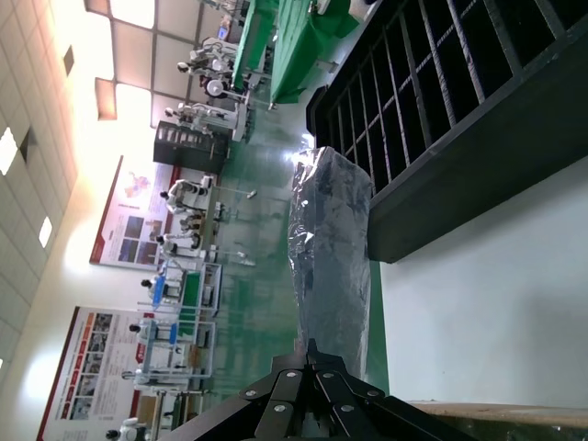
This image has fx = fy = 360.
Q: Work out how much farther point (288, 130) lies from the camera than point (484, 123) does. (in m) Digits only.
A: 3.90
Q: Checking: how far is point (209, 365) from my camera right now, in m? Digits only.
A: 5.88
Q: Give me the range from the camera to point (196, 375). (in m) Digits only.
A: 5.82
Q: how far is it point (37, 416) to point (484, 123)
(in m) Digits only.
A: 7.88
